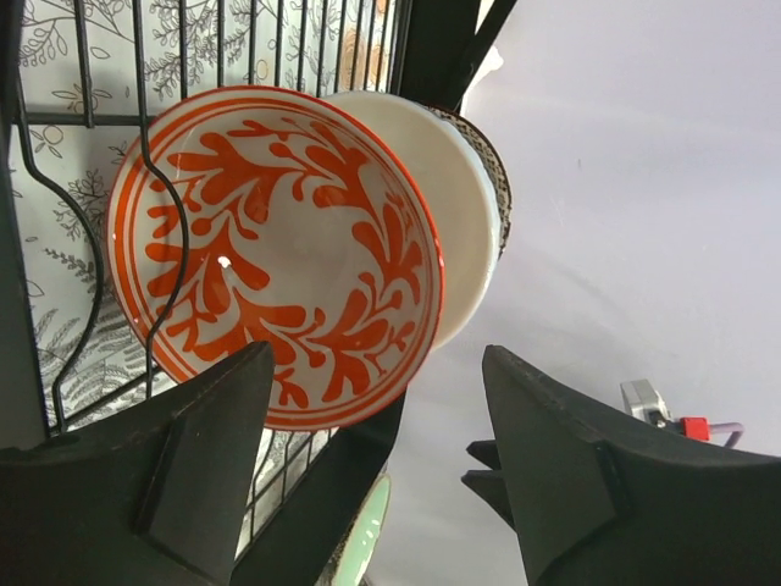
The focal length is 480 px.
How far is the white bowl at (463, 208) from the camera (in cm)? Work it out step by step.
Physical size: about 8.9 cm
Opposite edges: (391, 96), (478, 308)
Size in pixels = sqrt((478 - 391)^2 + (308 - 96)^2) = 229 px
Depth = focal length * physical size / size in pixels = 480 * 8.9 / 229 = 18.7 cm
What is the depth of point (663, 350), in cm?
54.5
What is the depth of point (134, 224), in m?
0.157
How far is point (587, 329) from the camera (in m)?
0.569
